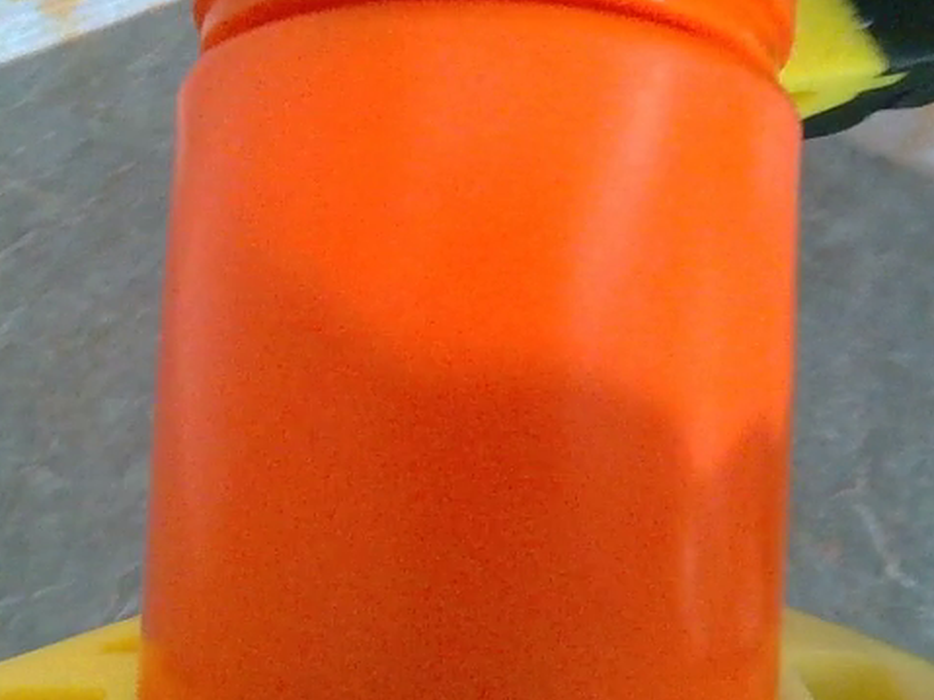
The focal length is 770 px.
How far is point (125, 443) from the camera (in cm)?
31.1
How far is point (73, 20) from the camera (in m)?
0.51
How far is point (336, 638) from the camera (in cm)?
5.2
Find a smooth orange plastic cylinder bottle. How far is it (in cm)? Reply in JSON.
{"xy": [470, 463], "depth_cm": 5.0}
